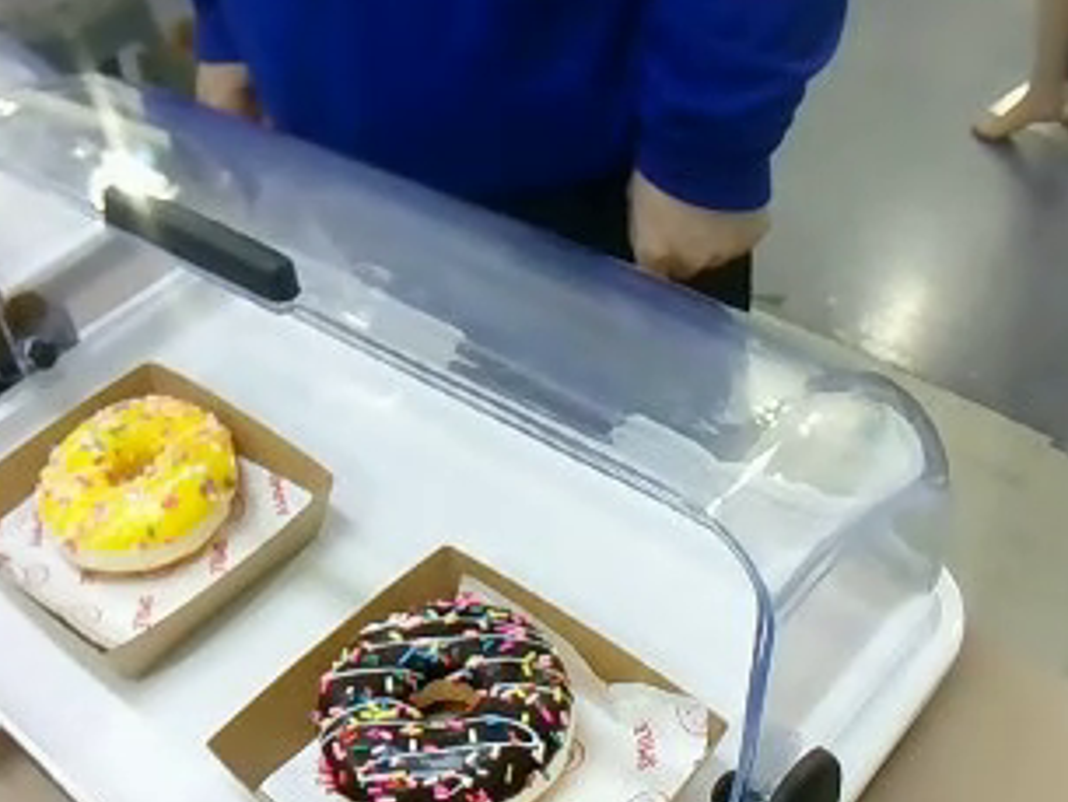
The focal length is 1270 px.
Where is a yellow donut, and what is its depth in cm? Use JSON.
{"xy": [138, 488], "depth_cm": 54.6}
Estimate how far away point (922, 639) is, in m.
0.46
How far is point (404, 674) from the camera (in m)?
0.46
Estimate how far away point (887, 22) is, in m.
2.88
